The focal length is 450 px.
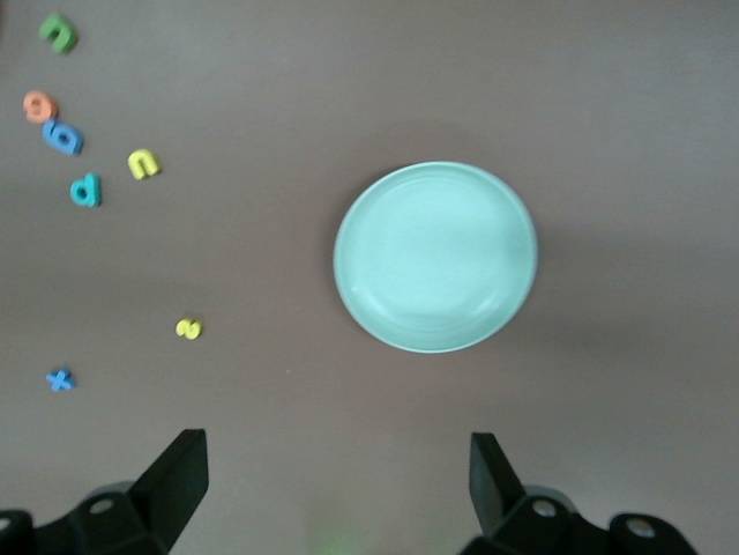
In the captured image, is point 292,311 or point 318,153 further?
point 292,311

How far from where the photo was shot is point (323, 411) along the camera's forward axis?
53.5cm

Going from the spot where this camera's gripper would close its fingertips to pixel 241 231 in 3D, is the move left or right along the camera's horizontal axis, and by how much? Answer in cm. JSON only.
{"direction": "left", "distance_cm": 12.6}

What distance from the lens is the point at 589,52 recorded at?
405 millimetres

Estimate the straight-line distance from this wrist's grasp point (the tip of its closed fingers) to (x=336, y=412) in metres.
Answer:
0.386

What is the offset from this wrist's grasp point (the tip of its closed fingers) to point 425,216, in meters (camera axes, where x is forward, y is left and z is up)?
(0.285, -0.064, 0.122)

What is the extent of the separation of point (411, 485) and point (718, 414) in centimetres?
37.5

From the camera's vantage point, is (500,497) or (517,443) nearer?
(500,497)

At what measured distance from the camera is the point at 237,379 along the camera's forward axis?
1.723 ft

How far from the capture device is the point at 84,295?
496 mm

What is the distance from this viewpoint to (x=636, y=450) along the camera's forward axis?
21.25 inches

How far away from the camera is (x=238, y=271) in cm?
48.1

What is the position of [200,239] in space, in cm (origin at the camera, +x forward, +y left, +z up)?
(47.1, 18.2, 4.2)

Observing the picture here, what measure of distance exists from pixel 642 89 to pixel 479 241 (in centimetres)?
20.3

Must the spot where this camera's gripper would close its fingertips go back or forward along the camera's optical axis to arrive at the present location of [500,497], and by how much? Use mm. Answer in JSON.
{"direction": "back", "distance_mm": 50}

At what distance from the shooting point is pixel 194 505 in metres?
0.139

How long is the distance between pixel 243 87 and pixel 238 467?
0.449m

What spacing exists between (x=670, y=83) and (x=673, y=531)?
1.468 feet

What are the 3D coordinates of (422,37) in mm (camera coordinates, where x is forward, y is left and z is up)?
(404, -45, 220)

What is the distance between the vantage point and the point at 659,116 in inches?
16.55

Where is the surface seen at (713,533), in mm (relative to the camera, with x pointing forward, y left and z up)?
(575, -441, -329)

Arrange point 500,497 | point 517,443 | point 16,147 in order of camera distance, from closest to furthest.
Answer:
point 500,497 < point 16,147 < point 517,443

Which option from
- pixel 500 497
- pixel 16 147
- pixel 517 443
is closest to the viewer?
pixel 500 497

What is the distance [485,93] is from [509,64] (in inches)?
1.27

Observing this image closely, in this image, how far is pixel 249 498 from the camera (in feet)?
1.911

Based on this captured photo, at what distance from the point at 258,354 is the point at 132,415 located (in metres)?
0.187

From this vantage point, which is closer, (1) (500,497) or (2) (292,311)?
(1) (500,497)
